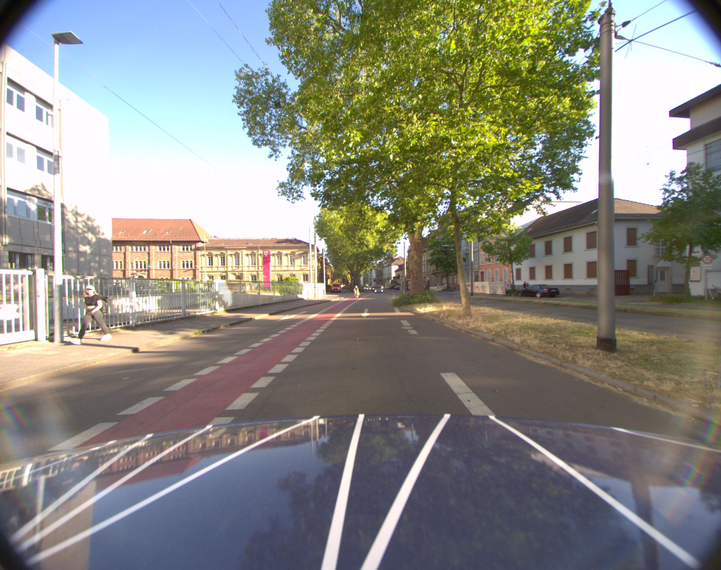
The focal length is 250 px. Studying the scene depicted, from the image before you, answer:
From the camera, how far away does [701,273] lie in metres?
19.4

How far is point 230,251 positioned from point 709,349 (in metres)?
60.7

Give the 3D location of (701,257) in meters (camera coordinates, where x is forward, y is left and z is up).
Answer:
(16.03, -21.51, 1.89)

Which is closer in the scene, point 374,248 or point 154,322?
point 154,322

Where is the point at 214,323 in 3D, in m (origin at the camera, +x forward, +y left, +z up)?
(11.97, 6.98, -1.68)

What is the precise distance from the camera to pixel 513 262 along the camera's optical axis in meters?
36.1

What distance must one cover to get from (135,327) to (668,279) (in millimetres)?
44159

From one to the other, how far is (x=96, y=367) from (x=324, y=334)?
564 cm

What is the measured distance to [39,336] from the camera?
22.8 ft

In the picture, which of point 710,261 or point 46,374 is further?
point 710,261

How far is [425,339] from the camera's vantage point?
295 inches

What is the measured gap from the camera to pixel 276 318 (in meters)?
14.6

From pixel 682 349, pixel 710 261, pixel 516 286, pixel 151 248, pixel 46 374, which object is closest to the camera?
pixel 46 374

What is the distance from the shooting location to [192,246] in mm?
53353

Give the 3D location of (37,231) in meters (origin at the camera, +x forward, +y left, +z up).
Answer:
(23.05, 29.51, 5.13)

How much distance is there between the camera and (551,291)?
88.2 feet

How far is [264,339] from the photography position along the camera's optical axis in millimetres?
8487

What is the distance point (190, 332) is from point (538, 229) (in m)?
43.0

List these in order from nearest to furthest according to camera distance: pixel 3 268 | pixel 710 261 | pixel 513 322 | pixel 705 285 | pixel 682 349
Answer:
1. pixel 682 349
2. pixel 513 322
3. pixel 710 261
4. pixel 705 285
5. pixel 3 268

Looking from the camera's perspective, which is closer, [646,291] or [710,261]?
[710,261]

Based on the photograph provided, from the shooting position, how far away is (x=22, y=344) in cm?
676

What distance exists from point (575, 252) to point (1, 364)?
41365 millimetres

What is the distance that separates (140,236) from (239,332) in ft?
197
